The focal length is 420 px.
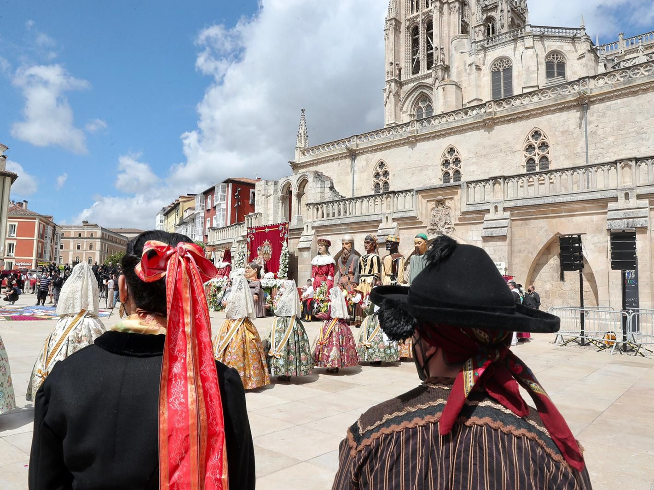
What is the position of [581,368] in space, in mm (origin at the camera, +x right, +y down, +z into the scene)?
(4792, 2331, 7986)

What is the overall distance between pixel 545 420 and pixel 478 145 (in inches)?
846

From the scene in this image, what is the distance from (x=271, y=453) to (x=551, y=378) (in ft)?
17.5

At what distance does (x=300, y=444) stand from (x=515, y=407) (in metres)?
3.28

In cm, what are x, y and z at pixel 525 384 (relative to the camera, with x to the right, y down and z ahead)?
(60, 42, 128)

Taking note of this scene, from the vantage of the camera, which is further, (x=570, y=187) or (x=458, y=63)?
(x=458, y=63)

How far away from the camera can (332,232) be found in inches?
790

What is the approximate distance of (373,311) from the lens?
7.92 meters

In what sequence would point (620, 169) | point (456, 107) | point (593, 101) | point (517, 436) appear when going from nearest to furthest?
point (517, 436) < point (620, 169) < point (593, 101) < point (456, 107)

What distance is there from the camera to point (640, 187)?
12.3 meters

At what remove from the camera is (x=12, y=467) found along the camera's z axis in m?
3.51

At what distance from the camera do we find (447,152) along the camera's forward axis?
2187 cm

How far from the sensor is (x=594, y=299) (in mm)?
13535

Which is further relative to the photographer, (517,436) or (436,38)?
(436,38)

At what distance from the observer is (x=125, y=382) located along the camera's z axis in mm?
1506

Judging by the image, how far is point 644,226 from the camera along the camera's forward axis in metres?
12.0

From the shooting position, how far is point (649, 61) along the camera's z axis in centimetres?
1675

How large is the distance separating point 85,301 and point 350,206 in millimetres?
15389

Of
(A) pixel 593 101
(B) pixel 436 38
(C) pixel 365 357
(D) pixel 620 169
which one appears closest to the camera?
(C) pixel 365 357

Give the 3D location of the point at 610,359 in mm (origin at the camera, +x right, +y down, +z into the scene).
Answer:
(6111, 2480, 9177)

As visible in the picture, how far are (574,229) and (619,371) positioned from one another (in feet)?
22.3

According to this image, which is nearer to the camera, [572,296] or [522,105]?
[572,296]

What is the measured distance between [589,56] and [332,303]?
105ft
